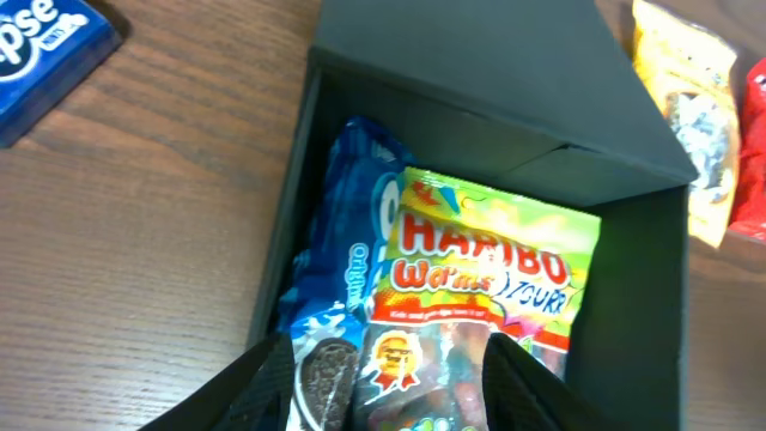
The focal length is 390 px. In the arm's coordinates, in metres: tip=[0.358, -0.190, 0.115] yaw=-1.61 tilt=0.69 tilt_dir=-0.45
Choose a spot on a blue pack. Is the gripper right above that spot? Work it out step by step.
Blue pack: pixel (339, 265)
Spot straight below the gripper: (327, 322)
Gap right in the image ≈ 0.004 m
Gap up in the image ≈ 0.024 m
Image right, in the arm's axes = (cos(yaw), sin(yaw)) = (cos(-1.61), sin(-1.61)) = (-0.039, -0.999)
Image up, in the arm's axes = (-sin(yaw), cos(yaw)) = (0.999, -0.039)
Move = gap right · image right + gap up · image up = 0.004 · (-0.039, -0.999) + 0.024 · (0.999, -0.039) = (0.024, -0.005) m
Goal = tip + move = (0.358, -0.190) + (0.024, -0.005) = (0.382, -0.195) m
Distance to move = √(0.024² + (-0.005)²) = 0.025 m
Lined up (within 0.02 m)? 0.025 ≥ 0.02, so no
